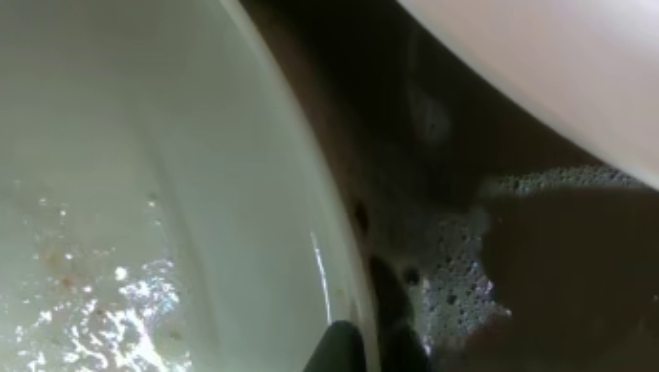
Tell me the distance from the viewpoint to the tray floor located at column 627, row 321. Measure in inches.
3.5 in
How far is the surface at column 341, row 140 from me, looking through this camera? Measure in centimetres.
9.3 cm
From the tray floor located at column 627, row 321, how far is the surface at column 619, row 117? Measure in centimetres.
4.0 cm
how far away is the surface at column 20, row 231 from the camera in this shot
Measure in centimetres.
11.8 cm
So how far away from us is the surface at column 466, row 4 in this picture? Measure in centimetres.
6.3 cm
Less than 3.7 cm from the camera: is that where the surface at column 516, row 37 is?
no
